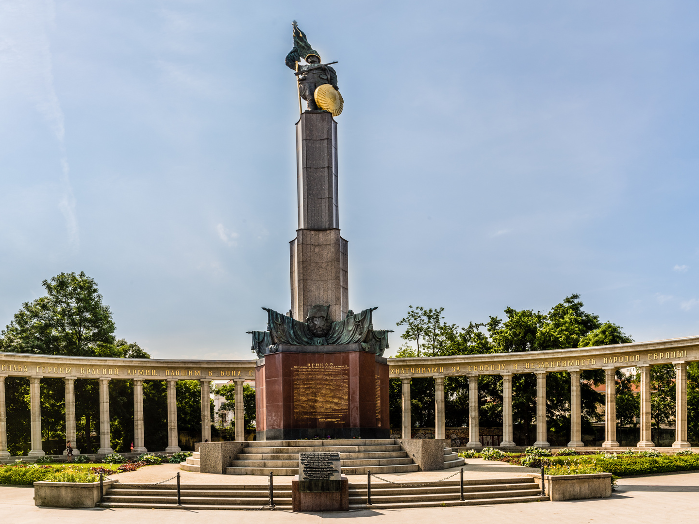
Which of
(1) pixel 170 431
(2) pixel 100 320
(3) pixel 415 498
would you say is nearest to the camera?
(3) pixel 415 498

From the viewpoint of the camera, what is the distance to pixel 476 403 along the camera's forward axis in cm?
5552

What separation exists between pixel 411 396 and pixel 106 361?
28.6m

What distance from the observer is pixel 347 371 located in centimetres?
3368

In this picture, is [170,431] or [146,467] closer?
[146,467]

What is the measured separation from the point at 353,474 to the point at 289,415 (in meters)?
5.47

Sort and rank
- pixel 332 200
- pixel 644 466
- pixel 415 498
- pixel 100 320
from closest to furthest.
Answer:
pixel 415 498, pixel 644 466, pixel 332 200, pixel 100 320

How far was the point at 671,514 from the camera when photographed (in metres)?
20.9

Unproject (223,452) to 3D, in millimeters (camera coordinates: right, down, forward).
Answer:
(-5233, 7877, 30063)

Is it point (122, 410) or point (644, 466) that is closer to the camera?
point (644, 466)

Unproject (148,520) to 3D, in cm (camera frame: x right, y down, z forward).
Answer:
(-577, 743, 2081)

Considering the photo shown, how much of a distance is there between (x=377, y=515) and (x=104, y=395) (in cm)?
3556

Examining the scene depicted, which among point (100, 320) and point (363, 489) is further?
point (100, 320)

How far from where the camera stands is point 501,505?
23495 mm

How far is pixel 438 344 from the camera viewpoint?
248 ft

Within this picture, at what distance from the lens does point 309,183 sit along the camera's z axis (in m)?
38.6

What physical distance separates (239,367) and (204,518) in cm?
3390

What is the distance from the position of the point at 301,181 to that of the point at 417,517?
21978mm

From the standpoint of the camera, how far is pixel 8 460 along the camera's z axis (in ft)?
153

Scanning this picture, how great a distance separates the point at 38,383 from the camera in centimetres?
5032

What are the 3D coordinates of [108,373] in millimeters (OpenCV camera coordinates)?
(-17290, 8008, 51937)

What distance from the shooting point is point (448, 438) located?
217 feet

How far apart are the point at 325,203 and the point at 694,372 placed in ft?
125
